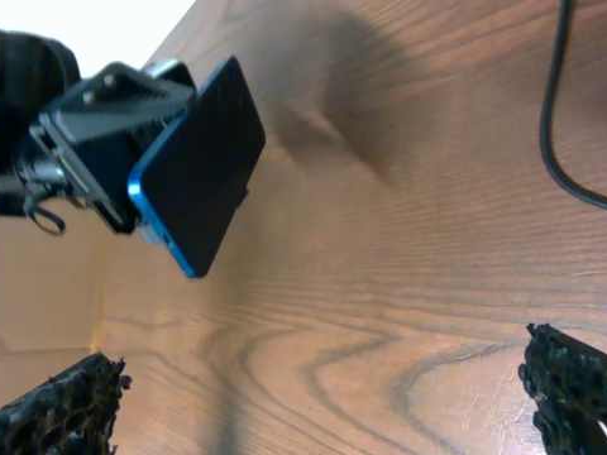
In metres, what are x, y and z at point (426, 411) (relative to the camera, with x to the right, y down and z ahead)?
(0.082, 0.122, 0.271)

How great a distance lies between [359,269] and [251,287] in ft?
0.523

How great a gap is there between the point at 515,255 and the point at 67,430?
0.766 ft

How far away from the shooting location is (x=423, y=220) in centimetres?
29.0

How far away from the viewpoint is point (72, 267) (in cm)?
86.2

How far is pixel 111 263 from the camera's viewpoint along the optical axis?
85.4cm

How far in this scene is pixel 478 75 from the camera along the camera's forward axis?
0.268 m

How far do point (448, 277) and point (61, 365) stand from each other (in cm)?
85.7

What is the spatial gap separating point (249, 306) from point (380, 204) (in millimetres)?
201

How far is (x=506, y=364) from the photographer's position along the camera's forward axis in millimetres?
235

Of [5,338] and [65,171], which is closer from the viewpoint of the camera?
[65,171]

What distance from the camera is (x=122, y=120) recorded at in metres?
0.232

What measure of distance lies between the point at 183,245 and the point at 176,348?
0.407 m

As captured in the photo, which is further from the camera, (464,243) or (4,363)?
(4,363)

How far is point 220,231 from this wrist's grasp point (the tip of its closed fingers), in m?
0.172

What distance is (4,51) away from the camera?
29.8 cm

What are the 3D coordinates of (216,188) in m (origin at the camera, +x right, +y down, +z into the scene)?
(-0.054, -0.024, 0.258)

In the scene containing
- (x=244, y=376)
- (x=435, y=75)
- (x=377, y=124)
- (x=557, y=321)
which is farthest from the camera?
(x=244, y=376)

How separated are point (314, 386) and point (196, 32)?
565 mm

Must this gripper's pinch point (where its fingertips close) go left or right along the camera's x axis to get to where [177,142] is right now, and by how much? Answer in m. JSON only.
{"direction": "left", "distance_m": 0.068}

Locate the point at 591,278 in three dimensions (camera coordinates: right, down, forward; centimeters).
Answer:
(14.8, 2.6, 20.8)

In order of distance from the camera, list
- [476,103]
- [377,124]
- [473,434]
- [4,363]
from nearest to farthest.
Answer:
[473,434]
[476,103]
[377,124]
[4,363]

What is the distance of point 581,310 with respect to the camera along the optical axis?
0.210 m

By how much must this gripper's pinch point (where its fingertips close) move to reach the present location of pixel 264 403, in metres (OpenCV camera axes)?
(-0.038, 0.141, 0.313)

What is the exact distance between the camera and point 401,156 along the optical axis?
311 mm

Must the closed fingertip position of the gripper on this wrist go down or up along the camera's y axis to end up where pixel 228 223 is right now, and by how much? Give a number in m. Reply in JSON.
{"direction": "up", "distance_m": 0.037}
